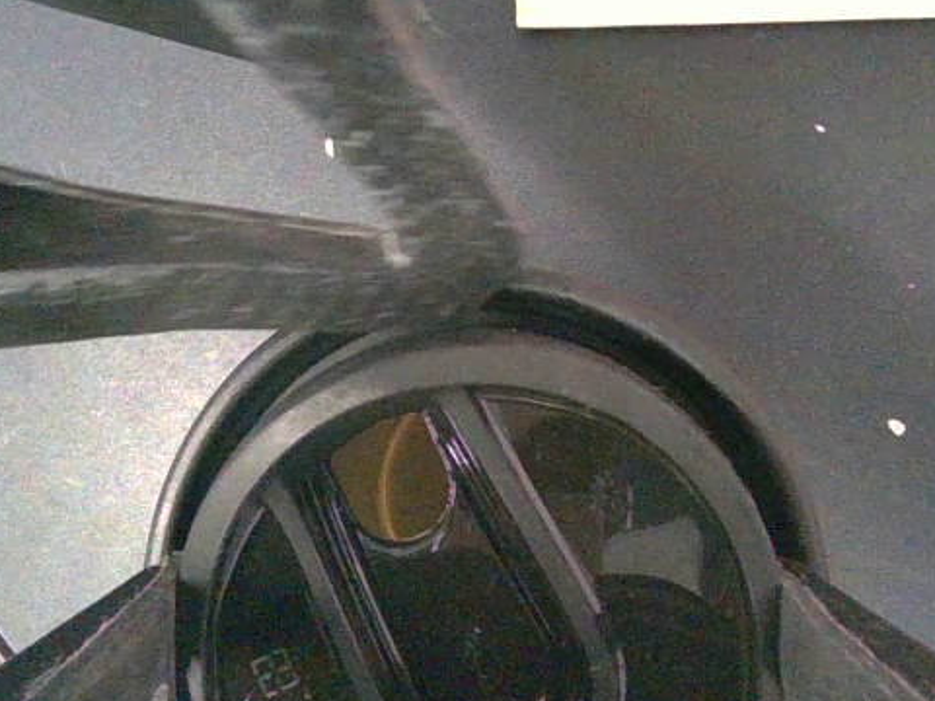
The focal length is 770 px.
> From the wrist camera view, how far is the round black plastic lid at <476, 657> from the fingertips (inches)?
0.3
